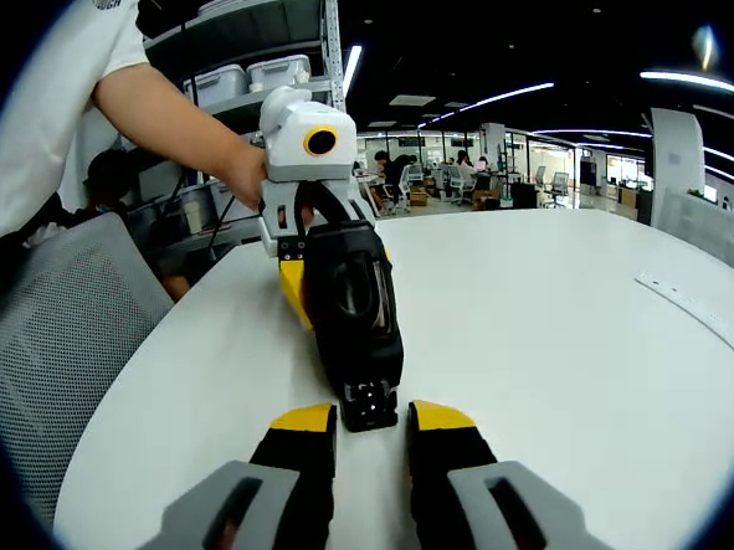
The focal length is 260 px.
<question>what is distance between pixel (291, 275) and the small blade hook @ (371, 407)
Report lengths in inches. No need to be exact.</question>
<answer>It comes to 4 in.</answer>
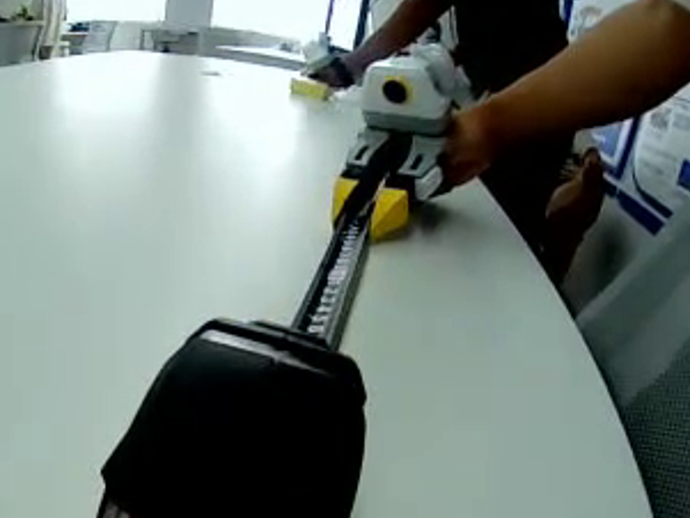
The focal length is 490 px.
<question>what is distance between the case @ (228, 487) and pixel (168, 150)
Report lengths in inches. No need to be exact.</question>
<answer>It comes to 18 in.</answer>
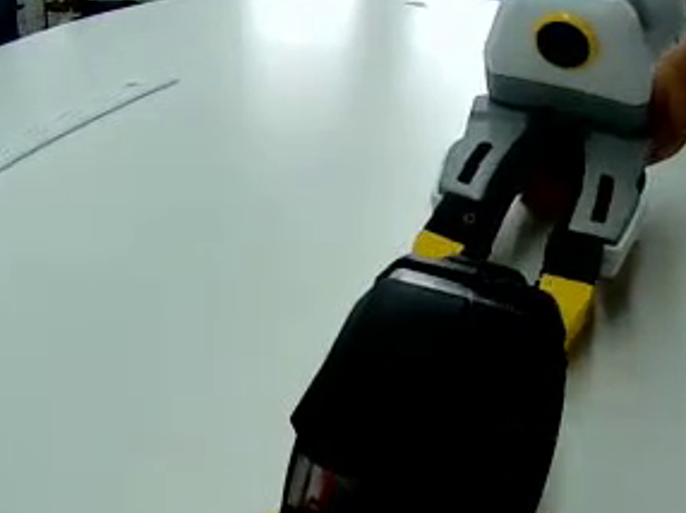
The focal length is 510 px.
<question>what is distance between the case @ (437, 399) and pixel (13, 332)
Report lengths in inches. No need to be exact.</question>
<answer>It comes to 8 in.</answer>
